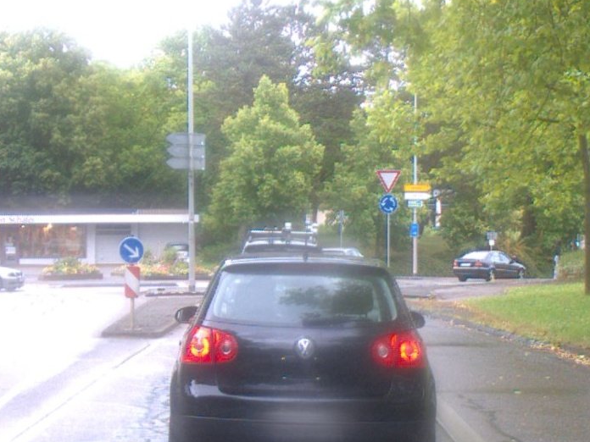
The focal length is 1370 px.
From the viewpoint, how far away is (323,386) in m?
8.19

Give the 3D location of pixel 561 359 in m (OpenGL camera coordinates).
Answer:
(3.87, -1.92, -19.93)

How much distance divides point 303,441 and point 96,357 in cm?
1080

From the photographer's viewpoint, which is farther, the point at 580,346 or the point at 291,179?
the point at 291,179

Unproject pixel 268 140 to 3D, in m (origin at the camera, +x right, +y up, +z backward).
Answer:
(-1.55, 4.39, -79.24)

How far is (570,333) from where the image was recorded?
73.8ft

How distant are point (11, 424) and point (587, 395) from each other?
6564mm

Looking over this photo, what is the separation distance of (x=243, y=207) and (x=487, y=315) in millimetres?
49934

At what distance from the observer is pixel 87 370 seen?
660 inches

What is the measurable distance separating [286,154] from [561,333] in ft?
185

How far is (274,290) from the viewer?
361 inches

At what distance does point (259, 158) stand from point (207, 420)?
231 ft

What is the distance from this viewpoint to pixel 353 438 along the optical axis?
8118 millimetres

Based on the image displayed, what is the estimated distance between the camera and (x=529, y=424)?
40.6 feet

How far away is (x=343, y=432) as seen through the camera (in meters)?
8.10

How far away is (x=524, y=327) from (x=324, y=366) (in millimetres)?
16890

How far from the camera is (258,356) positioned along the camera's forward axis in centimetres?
823

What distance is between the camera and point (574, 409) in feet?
45.2

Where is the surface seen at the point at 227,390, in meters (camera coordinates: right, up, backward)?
(-0.40, -0.97, -8.18)
